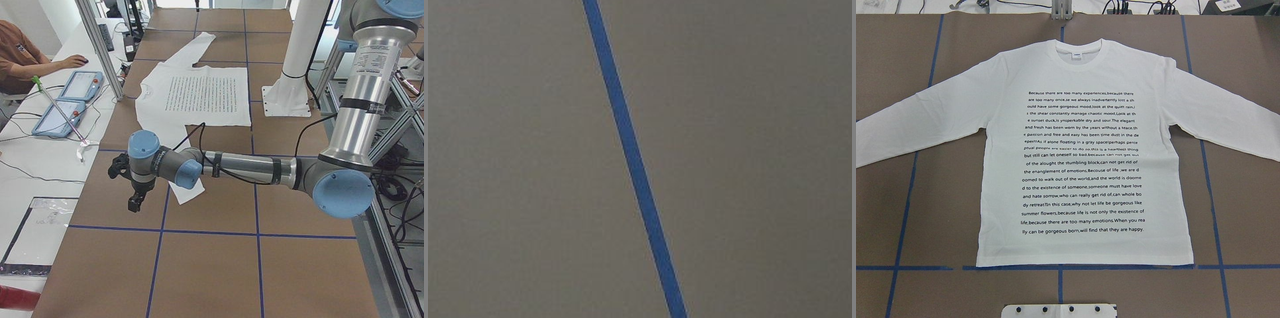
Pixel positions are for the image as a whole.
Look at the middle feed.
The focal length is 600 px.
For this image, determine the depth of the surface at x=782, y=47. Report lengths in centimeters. 38.7 centimeters.
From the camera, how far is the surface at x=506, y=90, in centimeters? 41.7 centimeters.
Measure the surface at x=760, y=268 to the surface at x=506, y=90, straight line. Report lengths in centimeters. 20.8 centimeters.
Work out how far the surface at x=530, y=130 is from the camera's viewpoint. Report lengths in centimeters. 41.0 centimeters.
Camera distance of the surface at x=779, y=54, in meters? 0.387 meters.
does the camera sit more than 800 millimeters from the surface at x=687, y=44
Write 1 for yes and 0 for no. 0
